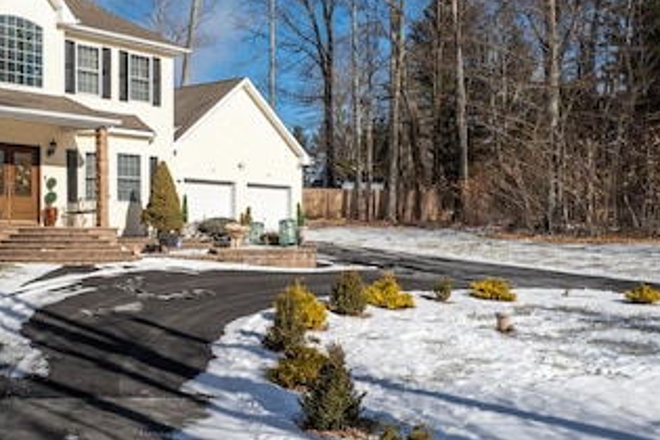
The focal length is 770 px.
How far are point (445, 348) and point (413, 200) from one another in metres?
28.7

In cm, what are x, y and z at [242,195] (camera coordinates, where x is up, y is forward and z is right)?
(80, 2537, -296)

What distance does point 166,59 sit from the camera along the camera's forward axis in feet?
72.6

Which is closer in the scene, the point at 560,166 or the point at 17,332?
the point at 17,332

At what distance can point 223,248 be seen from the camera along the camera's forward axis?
1990 cm

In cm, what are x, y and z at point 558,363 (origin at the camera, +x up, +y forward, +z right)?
(-156, 872, 242)

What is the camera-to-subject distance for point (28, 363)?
25.7ft

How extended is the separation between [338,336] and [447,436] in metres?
3.71

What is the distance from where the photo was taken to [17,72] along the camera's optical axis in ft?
59.1

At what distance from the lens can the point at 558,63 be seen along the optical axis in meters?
29.4

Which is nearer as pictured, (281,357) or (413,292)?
(281,357)

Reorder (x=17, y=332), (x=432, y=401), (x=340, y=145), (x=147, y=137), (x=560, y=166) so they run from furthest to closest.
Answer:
(x=340, y=145) → (x=560, y=166) → (x=147, y=137) → (x=17, y=332) → (x=432, y=401)

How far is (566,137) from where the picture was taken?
2967 cm

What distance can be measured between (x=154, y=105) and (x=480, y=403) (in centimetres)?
1649

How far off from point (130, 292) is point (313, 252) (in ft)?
27.9

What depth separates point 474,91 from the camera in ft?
134

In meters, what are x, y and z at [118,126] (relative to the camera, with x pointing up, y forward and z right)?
(2.43, 19.44, -5.51)

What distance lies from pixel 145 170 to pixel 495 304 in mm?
11461

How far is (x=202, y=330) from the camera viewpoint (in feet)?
33.4

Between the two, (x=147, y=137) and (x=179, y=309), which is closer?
(x=179, y=309)

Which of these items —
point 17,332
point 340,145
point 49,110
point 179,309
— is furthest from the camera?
point 340,145

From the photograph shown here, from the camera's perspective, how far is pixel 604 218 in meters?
28.1

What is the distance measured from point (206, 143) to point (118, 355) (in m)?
16.3
